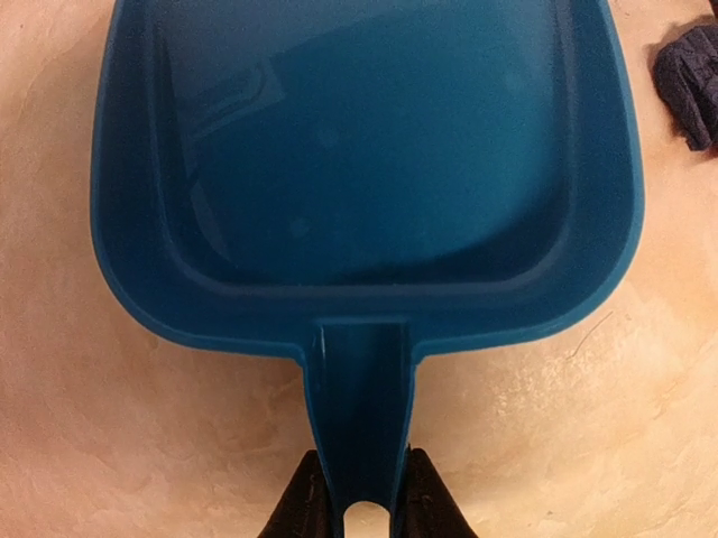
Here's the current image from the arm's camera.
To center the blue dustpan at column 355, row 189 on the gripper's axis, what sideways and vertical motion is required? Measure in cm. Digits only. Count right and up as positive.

-0.2, 6.3

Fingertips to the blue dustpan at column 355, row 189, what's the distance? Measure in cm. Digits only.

7.0

